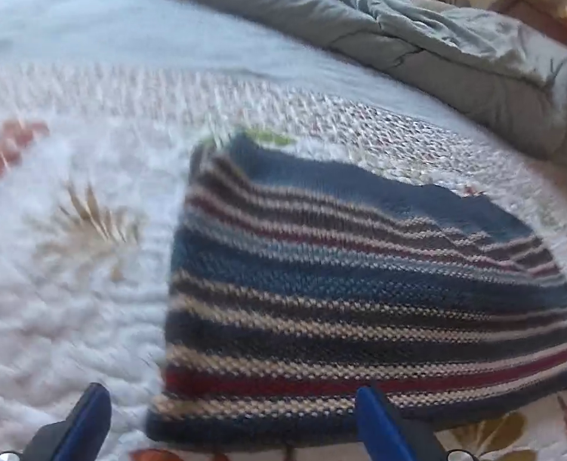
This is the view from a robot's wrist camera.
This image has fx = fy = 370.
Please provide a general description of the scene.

A striped knitted item in dark blue, beige, brown and dark red lies on a white textured cover with a floral pattern. Behind it are a smooth pale area of bedding and a rumpled grey cover. The tips of a gripper are visible at the bottom of the view.

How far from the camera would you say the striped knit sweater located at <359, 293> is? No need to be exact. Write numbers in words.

twenty-three centimetres

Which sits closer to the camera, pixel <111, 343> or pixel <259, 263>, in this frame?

pixel <111, 343>

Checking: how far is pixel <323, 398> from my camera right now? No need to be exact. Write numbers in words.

eighteen centimetres

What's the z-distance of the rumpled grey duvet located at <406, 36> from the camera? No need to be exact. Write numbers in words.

seventy-four centimetres

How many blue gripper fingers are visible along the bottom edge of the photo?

Two

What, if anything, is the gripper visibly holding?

Nothing is visibly held

